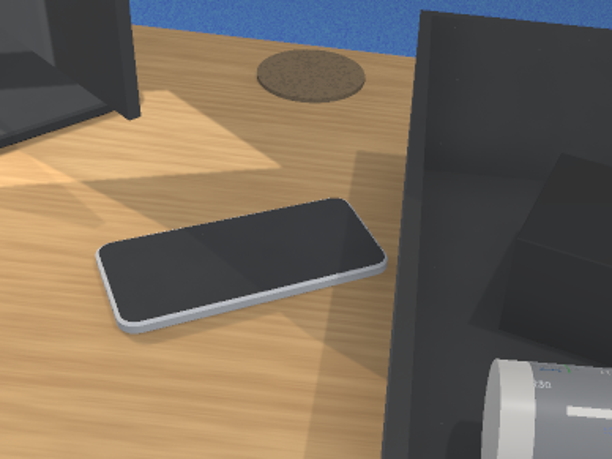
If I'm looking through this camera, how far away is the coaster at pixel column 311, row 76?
0.742 meters.
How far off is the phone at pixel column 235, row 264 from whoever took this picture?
0.538 meters.
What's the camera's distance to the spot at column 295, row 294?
0.526 meters.
